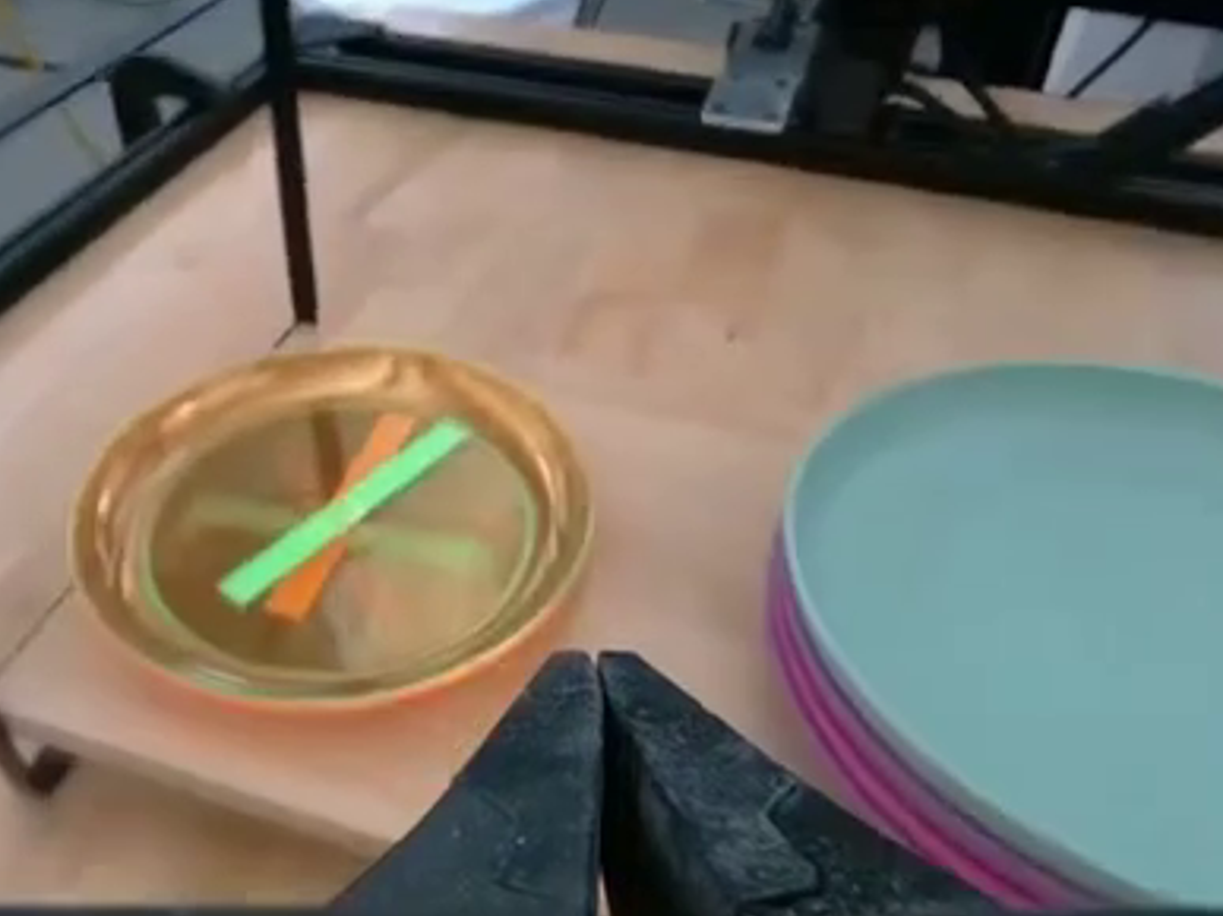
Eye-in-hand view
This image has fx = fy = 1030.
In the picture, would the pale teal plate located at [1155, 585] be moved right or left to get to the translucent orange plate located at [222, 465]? left
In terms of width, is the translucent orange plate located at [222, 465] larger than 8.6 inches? no
